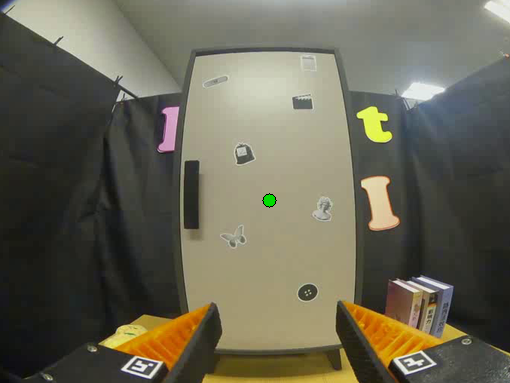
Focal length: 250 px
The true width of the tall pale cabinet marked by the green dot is 32.1 cm.
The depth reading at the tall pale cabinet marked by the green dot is 44.4 cm.
